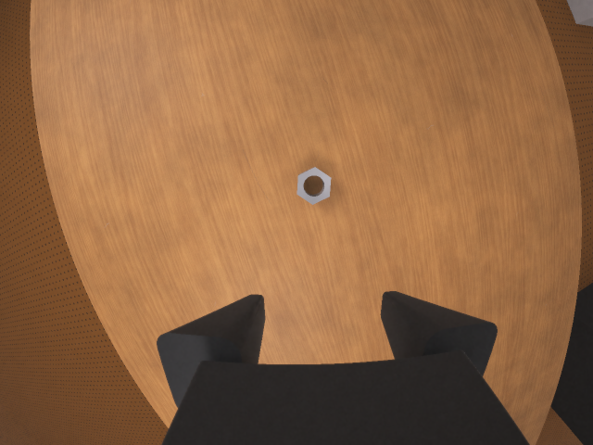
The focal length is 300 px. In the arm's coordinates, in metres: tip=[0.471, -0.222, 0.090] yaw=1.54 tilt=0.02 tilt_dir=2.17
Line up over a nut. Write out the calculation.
Nut: at (318, 197)
Where the gripper would land: (314, 251)
Error right in the image: about 0.003 m
Error up in the image: about 0.049 m
Image right, in the arm's axes = (cos(yaw), sin(yaw)) = (cos(1.54), sin(1.54)) = (0.031, 1.000)
Image up, in the arm's axes = (-sin(yaw), cos(yaw)) = (-1.000, 0.031)
Move = error right * image right + error up * image up = 0.003 * (0.031, 1.000) + 0.049 * (-1.000, 0.031) = (-0.049, 0.005) m
Goal = tip + move = (0.471, -0.222) + (-0.049, 0.005) = (0.422, -0.217) m
Length of the move = sqrt((-0.049)^2 + 0.005^2) = 0.049 m
Lined up already (within 0.02 m)? 0.049 >= 0.02, so no
